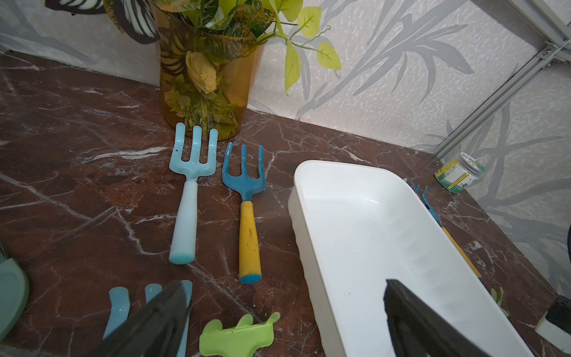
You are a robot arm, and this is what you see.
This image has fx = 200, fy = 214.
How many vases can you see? There is one vase.
Sideways adjustment for the box at pixel (370,231)? Reply in plain English. Probably 6.2 inches right.
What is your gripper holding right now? Nothing
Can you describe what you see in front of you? Toy-like garden forks lie on a dark red-brown marbled surface beside a white tray, with an amber vase of greenery and a small can near a patterned wall.
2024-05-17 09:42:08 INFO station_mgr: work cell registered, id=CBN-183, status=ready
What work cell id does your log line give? CBN-183
Still short of the box at pixel (370,231) after the jaws advance 4 inches straight ahead? Answer yes or no. yes
